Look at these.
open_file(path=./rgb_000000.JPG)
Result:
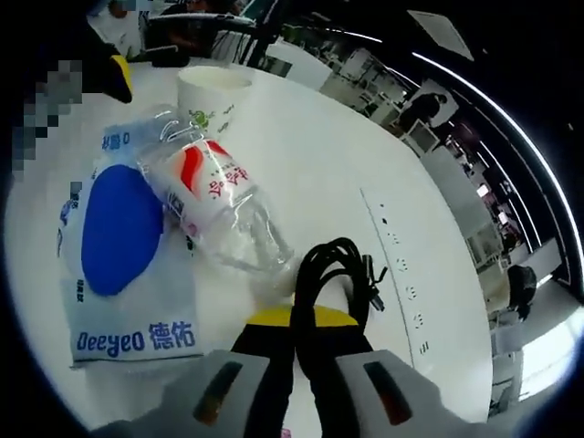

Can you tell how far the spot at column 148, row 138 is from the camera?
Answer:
9.5 cm.
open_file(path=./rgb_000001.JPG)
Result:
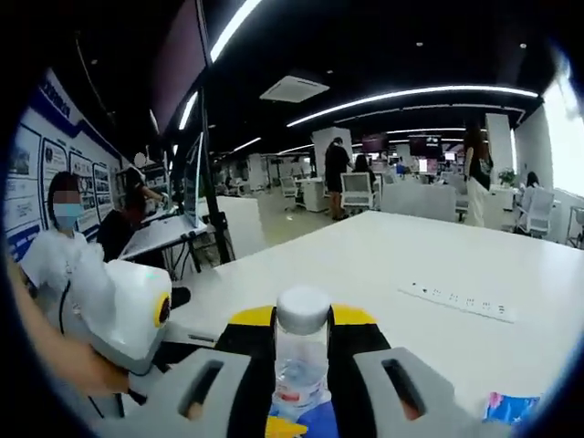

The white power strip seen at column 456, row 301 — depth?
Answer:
27.0 cm.
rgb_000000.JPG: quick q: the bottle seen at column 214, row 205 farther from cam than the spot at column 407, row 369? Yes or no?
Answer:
Yes.
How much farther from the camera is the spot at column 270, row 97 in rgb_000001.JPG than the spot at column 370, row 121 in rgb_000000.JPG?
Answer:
221.4 cm.
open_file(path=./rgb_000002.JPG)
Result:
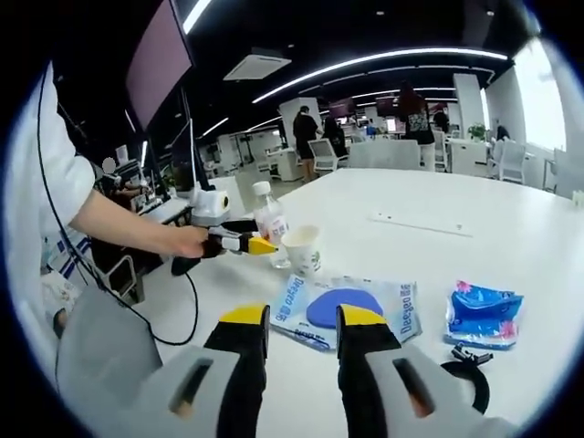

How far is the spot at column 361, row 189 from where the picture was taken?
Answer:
74.6 cm.
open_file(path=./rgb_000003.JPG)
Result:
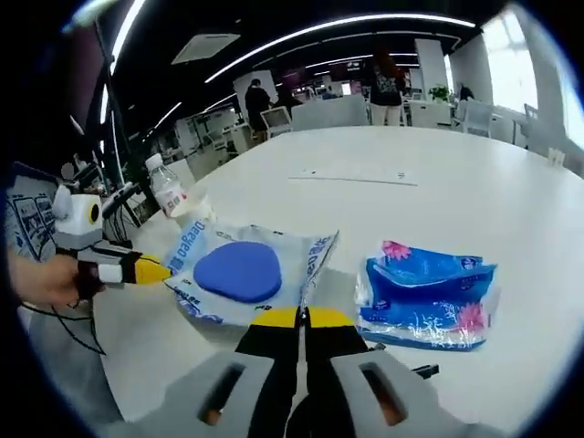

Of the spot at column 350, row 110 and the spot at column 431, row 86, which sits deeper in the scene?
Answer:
The spot at column 431, row 86.
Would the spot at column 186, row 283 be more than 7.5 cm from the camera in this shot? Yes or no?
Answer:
Yes.
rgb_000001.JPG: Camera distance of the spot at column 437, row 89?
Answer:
234.3 cm.
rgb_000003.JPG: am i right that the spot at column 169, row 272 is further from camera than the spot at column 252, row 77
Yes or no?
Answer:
No.
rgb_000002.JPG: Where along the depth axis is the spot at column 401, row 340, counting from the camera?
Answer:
17.9 cm.
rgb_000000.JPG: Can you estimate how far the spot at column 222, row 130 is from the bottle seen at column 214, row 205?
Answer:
11.8 cm.
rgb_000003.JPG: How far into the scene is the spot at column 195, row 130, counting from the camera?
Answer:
444.6 cm.
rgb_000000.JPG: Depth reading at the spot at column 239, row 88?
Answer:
12.9 cm.
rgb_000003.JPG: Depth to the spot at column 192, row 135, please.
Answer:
445.9 cm.
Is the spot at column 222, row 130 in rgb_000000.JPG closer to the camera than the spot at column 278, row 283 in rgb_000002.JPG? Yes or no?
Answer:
Yes.
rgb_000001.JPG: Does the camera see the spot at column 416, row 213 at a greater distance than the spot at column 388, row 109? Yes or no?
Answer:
No.
